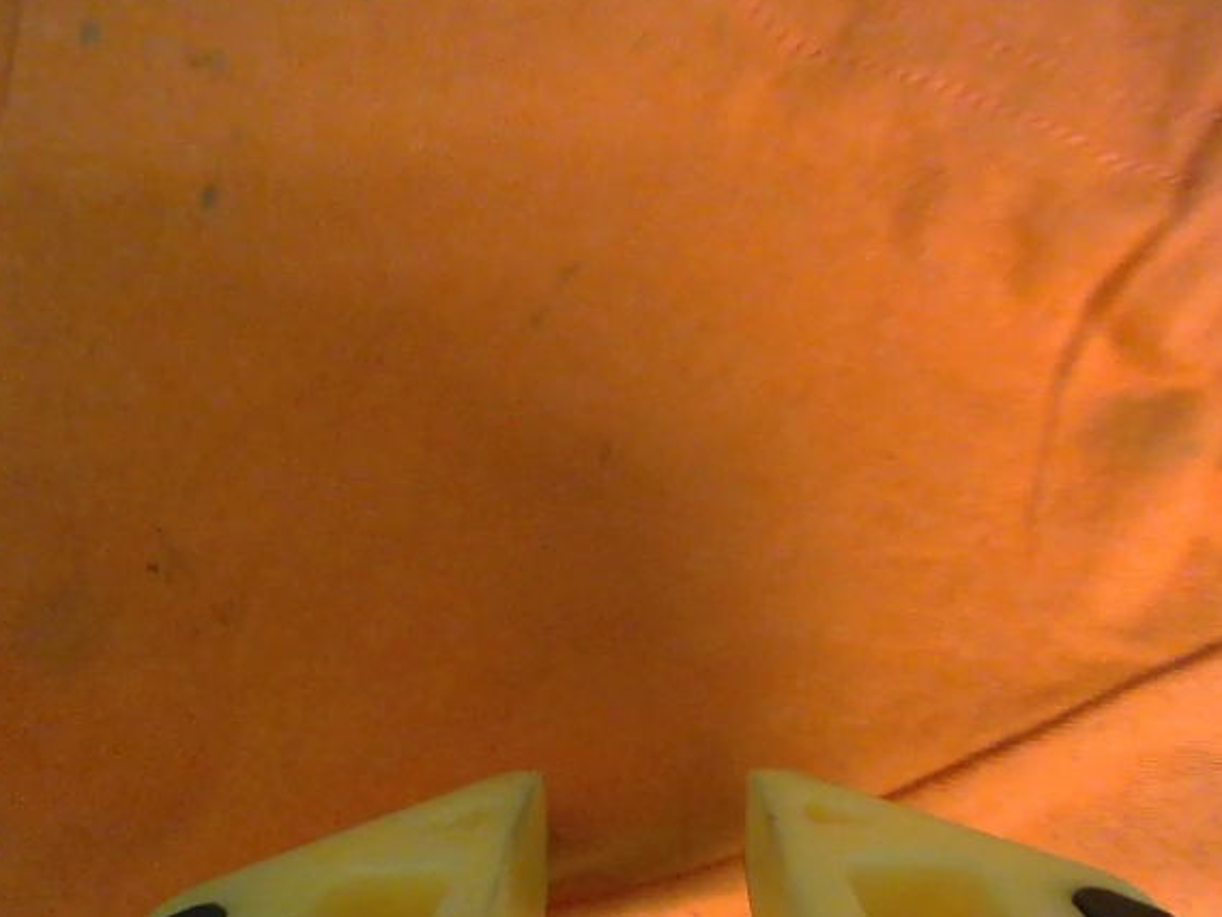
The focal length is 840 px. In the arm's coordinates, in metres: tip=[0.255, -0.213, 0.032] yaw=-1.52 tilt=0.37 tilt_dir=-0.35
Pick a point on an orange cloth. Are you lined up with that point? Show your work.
Orange cloth: pixel (641, 394)
Where the gripper would land: (630, 753)
Gap right in the picture: about 0.002 m
Gap up in the picture: about 0.046 m
Picture right, in the arm's axes = (cos(yaw), sin(yaw)) = (cos(-1.52), sin(-1.52)) = (0.051, -0.999)
Picture up, in the arm's axes = (-sin(yaw), cos(yaw)) = (0.999, 0.051)
Move = gap right * picture right + gap up * picture up = 0.002 * (0.051, -0.999) + 0.046 * (0.999, 0.051) = (0.046, 0.000) m
Target = tip + move = (0.255, -0.213) + (0.046, 0.000) = (0.301, -0.213) m
Length of the move = sqrt(0.046^2 + 0.000^2) = 0.046 m
Lined up (within 0.02 m)? 0.046 >= 0.02, so no
